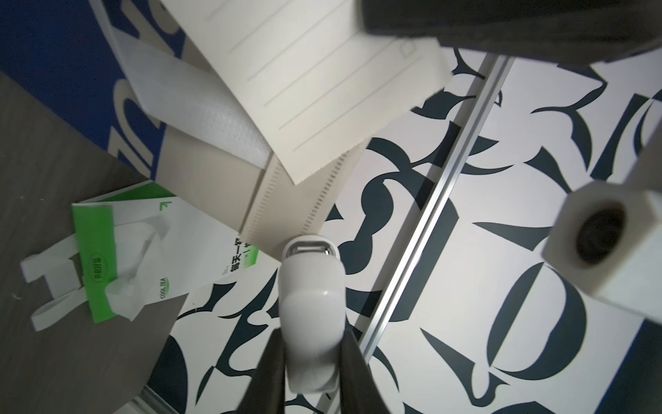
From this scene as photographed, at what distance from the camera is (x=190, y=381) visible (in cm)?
57.1

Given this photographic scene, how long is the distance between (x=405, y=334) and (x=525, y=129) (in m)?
0.462

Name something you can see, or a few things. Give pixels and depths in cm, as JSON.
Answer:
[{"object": "white stapler", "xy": [311, 304], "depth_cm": 7.4}]

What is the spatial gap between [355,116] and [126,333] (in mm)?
546

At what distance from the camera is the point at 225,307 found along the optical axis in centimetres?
56.1

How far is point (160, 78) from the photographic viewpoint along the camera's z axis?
0.316 feet

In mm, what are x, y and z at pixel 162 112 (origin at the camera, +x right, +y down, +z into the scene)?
(-67, -39, 100)

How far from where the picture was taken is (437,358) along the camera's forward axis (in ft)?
1.558

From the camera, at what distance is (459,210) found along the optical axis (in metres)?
0.481

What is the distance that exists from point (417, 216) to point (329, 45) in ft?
1.543

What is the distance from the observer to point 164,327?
527 mm

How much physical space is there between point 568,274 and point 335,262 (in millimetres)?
82

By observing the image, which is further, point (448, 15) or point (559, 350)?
point (559, 350)

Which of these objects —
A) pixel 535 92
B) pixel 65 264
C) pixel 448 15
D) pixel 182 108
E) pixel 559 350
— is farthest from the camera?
pixel 535 92

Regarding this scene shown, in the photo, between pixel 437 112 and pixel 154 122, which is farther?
pixel 437 112

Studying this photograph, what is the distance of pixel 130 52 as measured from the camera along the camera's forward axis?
9.7 cm

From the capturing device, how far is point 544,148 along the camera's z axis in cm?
46.2

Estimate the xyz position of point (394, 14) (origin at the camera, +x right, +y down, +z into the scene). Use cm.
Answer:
(2.3, -5.5, 7.1)
